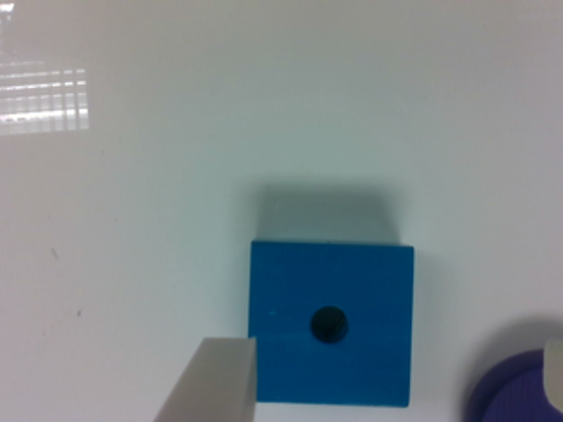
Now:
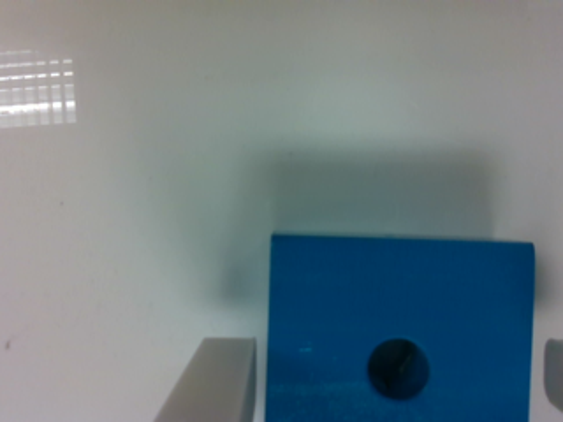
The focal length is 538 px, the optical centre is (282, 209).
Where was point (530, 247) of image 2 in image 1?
[411, 249]
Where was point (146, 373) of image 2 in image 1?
[171, 332]
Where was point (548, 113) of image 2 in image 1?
[436, 160]
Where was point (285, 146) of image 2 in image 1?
[263, 182]
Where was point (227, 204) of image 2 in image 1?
[224, 220]
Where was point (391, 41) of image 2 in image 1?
[332, 112]
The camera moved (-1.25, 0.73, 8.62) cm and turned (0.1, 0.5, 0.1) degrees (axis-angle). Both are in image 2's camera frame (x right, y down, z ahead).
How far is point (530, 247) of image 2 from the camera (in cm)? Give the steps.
Match in image 1: (411, 249)
Lens distortion: small
Without the rotation = (411, 249) rotated by (-0.1, -0.5, -0.1) degrees = (406, 250)
Shift in x = 406 - 530 = -124 px
Pixels from centre = 406 - 282 = 124 px
Depth = (focal length * move right - pixels from centre * move ahead) / shift = (538 * (-1.25) - 124 * 8.62) / (-124) = (-672.5 - 1068.88) / (-124) = -1741.38 / (-124) = 14.0 cm
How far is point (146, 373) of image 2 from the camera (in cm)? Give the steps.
Match in image 1: (171, 332)
Lens distortion: small
Without the rotation = (171, 332) rotated by (-0.1, -0.5, -0.1) degrees = (166, 333)
Shift in y = 333 - 373 = -40 px
Pixels from centre = 333 - 209 = 124 px
Depth = (focal length * move down - pixels from centre * move ahead) / shift = (538 * 0.73 - 124 * 8.62) / (-40) = (392.74 - 1068.88) / (-40) = -676.14 / (-40) = 16.9 cm
